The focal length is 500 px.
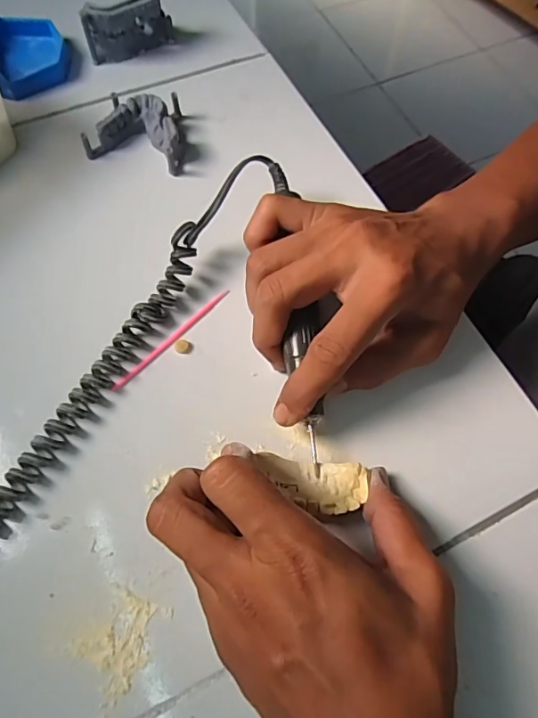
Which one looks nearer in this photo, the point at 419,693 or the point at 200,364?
the point at 419,693

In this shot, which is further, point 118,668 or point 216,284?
point 216,284

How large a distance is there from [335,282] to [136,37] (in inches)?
11.97

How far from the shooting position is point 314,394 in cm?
25.6

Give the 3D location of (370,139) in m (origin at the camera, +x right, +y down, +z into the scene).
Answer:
(0.326, -0.707, 1.608)

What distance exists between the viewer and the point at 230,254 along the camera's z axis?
34.0 centimetres

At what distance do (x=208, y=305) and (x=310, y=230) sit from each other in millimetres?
85

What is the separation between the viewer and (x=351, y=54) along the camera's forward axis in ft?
5.185

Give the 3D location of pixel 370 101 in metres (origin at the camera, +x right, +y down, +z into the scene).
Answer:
(0.318, -0.801, 1.555)

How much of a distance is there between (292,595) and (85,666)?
0.120 m

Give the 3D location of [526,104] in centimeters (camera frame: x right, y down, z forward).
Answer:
(83.5, -82.4, 161.7)

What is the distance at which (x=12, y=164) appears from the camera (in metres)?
0.367

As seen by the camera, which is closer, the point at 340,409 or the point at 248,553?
the point at 248,553

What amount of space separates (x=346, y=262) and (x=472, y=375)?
4.64 inches

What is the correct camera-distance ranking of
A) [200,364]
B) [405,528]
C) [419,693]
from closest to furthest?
1. [419,693]
2. [405,528]
3. [200,364]

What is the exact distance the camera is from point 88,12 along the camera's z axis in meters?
0.377

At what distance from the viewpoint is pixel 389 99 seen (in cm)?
157.0

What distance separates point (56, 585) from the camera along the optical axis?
25.4cm

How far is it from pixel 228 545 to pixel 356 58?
173.5 cm

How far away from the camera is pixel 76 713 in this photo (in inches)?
9.13

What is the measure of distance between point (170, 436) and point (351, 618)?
14.2cm

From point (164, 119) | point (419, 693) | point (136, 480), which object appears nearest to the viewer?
point (419, 693)

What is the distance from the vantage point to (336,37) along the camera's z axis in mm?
1604
